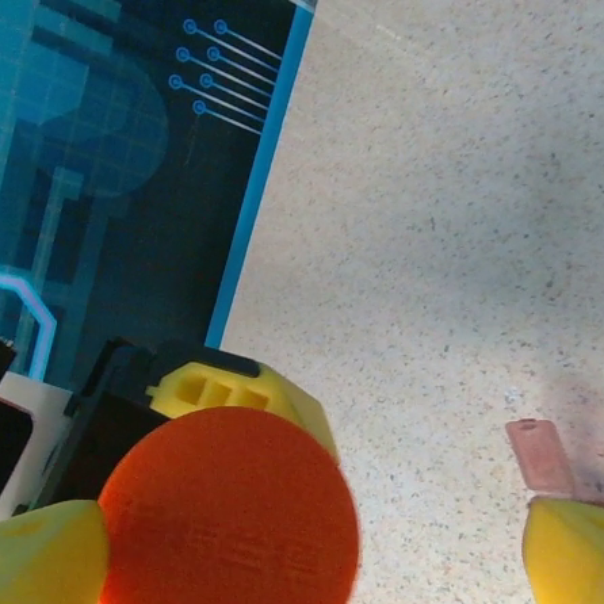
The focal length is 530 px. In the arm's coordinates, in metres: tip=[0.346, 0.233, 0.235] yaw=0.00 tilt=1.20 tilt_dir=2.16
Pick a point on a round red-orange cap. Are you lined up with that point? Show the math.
Round red-orange cap: at (229, 508)
Spot straight below the gripper: (329, 528)
Gap right in the image ≈ -0.011 m
Gap up in the image ≈ 0.003 m
Image right, in the arm's axes = (cos(yaw), sin(yaw)) = (cos(0.00), sin(0.00)) = (1.000, 0.000)
Image up, in the arm's axes = (-sin(yaw), cos(yaw)) = (0.000, 1.000)
Move = gap right × image right + gap up × image up = -0.011 × (1.000, 0.000) + 0.003 × (0.000, 1.000) = (-0.011, 0.003) m
Goal = tip + move = (0.346, 0.233) + (-0.011, 0.003) = (0.335, 0.236) m
Distance to move = √((-0.011)² + 0.003²) = 0.011 m
Lined up (within 0.02 m)? 0.011 < 0.02, so yes
